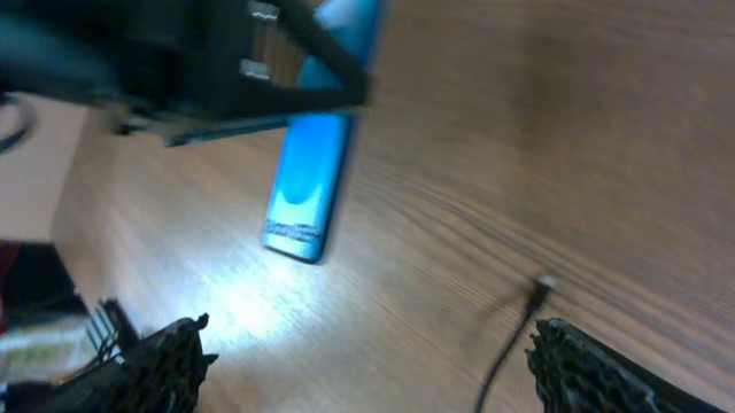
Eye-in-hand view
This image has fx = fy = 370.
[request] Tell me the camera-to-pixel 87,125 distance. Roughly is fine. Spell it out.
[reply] Seventy-six centimetres.
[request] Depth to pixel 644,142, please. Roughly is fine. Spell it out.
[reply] Twenty-one centimetres.
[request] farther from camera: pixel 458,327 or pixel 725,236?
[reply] Pixel 458,327.
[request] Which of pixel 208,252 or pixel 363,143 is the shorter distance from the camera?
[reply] Pixel 363,143.
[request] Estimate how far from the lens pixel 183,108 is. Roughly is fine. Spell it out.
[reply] Twelve centimetres.
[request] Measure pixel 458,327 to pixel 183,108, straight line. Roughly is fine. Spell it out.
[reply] Twenty-two centimetres.
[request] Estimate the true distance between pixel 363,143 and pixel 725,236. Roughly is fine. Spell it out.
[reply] Twenty-five centimetres.
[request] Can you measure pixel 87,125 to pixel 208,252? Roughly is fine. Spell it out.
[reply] Fifty-four centimetres.
